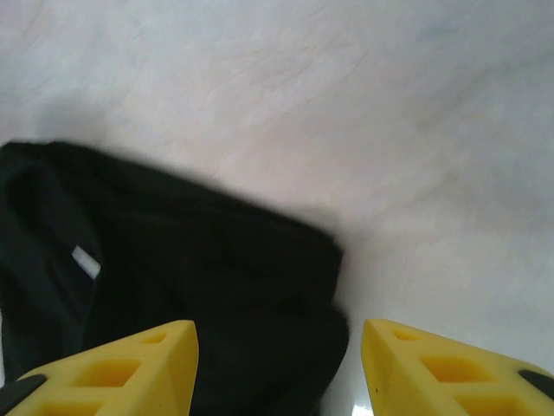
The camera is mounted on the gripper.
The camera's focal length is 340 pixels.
finger-to-cloth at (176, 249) gap (m):
0.098
left or right from the gripper to the white care label:
left
forward gap from fingertips along the gripper's pointing direction to the white care label (m):
0.087
